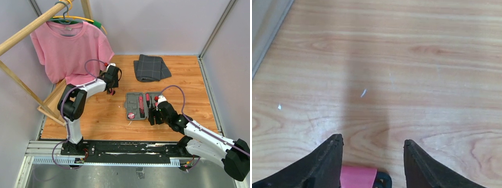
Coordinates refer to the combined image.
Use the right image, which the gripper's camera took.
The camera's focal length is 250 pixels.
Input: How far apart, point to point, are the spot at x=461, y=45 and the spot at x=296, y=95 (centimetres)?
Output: 13 centimetres.
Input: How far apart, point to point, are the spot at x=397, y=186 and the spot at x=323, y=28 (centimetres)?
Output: 13 centimetres.
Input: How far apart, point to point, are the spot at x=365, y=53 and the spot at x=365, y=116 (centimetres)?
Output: 5 centimetres.
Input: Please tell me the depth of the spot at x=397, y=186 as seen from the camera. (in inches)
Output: 7 inches.
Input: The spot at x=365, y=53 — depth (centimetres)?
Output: 18 centimetres.
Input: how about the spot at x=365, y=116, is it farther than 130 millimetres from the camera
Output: Yes.
